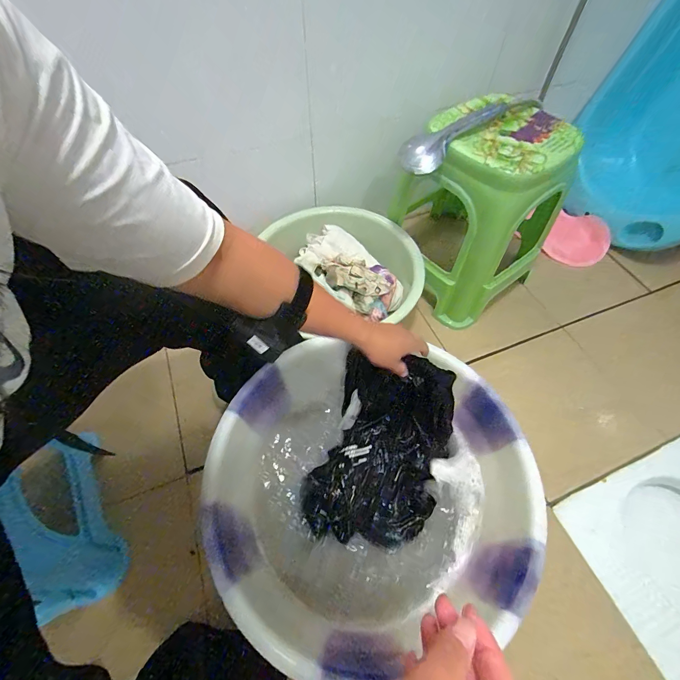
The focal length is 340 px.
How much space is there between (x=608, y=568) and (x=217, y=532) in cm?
63.5

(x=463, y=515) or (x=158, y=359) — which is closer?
(x=463, y=515)

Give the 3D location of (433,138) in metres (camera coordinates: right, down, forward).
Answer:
(0.166, -0.357, 0.597)

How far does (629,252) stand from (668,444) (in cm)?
51.6

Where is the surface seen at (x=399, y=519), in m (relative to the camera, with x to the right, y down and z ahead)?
(0.097, 0.293, 0.551)

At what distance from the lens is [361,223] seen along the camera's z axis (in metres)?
0.80

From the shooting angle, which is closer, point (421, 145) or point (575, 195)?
point (421, 145)

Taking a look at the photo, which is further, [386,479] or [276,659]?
[386,479]

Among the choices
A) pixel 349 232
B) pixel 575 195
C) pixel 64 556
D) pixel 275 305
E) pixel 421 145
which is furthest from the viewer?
pixel 575 195

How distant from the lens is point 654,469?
0.65 metres

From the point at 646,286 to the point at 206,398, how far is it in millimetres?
1151

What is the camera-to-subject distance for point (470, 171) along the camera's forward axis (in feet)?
1.89

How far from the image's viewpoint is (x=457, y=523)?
0.54m

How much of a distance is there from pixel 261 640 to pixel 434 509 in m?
0.30

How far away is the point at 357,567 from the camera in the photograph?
1.709ft

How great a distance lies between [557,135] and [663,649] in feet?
2.78

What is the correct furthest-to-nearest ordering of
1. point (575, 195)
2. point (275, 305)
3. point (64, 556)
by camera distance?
point (575, 195) → point (64, 556) → point (275, 305)

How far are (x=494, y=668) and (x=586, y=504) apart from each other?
1.926 ft

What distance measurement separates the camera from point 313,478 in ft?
1.92

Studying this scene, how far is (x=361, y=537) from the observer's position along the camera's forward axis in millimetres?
544

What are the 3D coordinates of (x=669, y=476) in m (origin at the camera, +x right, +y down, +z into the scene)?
(0.629, 0.261, 0.646)

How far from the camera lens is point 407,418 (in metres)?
0.59

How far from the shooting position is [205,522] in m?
0.45
